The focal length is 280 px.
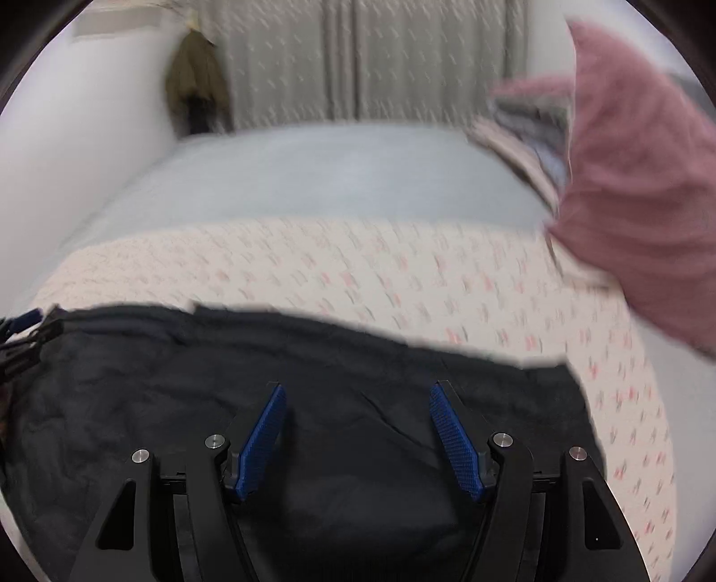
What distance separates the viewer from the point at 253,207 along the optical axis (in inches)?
16.52

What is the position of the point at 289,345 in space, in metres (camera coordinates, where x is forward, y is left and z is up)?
(0.213, 0.055, -0.026)

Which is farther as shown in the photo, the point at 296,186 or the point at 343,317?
the point at 296,186

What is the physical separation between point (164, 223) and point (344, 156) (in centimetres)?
41.9

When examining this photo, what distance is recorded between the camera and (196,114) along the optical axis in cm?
150.9

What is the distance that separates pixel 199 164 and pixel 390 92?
1.569 meters

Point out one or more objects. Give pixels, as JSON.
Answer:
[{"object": "pink pillow", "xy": [640, 215]}]

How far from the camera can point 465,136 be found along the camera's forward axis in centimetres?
75.7

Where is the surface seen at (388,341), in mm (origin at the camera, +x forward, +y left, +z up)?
(213, -22, -22)

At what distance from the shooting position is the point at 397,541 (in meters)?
0.108

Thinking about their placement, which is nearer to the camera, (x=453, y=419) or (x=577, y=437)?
(x=453, y=419)

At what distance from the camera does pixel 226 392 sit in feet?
0.602

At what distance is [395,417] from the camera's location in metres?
0.166

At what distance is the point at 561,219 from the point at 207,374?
18.18 inches

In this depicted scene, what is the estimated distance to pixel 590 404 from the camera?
16.9 centimetres

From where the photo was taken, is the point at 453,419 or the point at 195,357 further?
the point at 195,357

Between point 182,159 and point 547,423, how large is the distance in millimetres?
1198

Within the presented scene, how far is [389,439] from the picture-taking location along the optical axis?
0.506 feet
